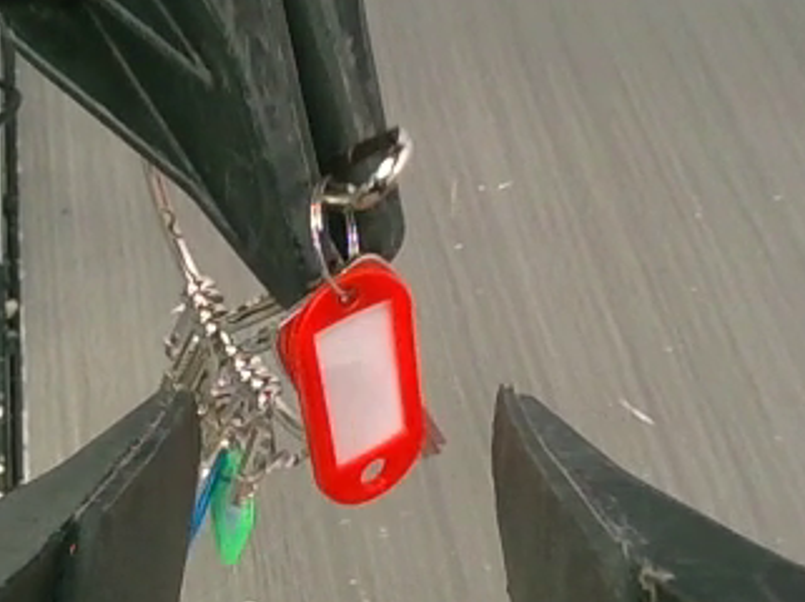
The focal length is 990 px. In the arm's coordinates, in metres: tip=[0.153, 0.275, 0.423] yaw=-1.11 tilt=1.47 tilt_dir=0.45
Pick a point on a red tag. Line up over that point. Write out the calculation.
Red tag: pixel (347, 347)
Spot straight below the gripper: (329, 451)
Gap right in the image: about 0.001 m
Gap up in the image: about 0.013 m
Image right, in the arm's axes = (cos(yaw), sin(yaw)) = (cos(-1.11), sin(-1.11)) = (0.445, -0.896)
Image up, in the arm's axes = (-sin(yaw), cos(yaw)) = (0.896, 0.445)
Move = gap right * image right + gap up * image up = 0.001 * (0.445, -0.896) + 0.013 * (0.896, 0.445) = (0.012, 0.005) m
Target = tip + move = (0.153, 0.275) + (0.012, 0.005) = (0.165, 0.280) m
Distance to move = sqrt(0.012^2 + 0.005^2) = 0.013 m
Lined up to begin with (within 0.02 m)? 0.013 < 0.02, so yes
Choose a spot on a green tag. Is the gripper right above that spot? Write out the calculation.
Green tag: pixel (229, 465)
Spot straight below the gripper: (329, 451)
Gap right in the image: about -0.013 m
Gap up in the image: about 0.035 m
Image right, in the arm's axes = (cos(yaw), sin(yaw)) = (cos(-1.11), sin(-1.11)) = (0.445, -0.896)
Image up, in the arm's axes = (-sin(yaw), cos(yaw)) = (0.896, 0.445)
Move = gap right * image right + gap up * image up = -0.013 * (0.445, -0.896) + 0.035 * (0.896, 0.445) = (0.026, 0.027) m
Target = tip + move = (0.153, 0.275) + (0.026, 0.027) = (0.179, 0.302) m
Distance to move = sqrt(0.026^2 + 0.027^2) = 0.037 m
Lined up (within 0.02 m)? 0.037 >= 0.02, so no
